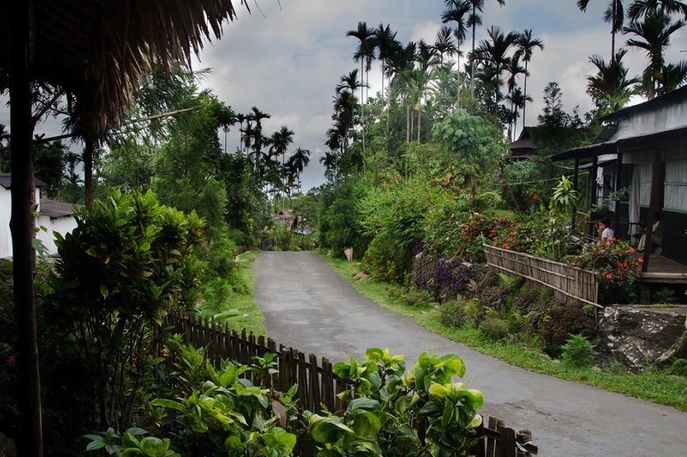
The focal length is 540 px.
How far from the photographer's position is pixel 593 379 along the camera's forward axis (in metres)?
8.53

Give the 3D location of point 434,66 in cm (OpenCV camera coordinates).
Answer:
(617, -1095, 3651)

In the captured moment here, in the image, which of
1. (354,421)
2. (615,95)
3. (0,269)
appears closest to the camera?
(354,421)

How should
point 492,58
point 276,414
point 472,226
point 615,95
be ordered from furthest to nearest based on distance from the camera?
point 492,58 > point 615,95 > point 472,226 > point 276,414

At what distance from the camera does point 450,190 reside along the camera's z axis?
1846cm

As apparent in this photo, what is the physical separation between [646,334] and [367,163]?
1115 inches

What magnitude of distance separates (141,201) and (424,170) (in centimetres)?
1956

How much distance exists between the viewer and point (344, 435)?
8.35 ft

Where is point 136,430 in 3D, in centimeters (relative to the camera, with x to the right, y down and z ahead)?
(-105, 103, 274)

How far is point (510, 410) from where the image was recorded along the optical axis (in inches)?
284

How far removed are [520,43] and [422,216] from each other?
32.9m

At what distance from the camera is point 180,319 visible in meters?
7.32

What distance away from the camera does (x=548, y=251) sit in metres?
11.4

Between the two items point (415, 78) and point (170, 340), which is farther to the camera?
point (415, 78)

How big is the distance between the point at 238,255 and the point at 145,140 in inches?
826

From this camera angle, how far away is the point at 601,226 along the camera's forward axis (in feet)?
44.3

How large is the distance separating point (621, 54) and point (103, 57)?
30.3 m

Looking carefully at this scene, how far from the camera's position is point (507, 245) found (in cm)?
1279

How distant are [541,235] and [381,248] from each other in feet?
27.5

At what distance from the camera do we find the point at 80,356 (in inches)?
152

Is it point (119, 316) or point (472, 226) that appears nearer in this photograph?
point (119, 316)

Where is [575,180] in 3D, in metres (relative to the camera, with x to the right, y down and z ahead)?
(6.77, -1.40, 15.79)

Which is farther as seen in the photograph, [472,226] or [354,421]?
[472,226]
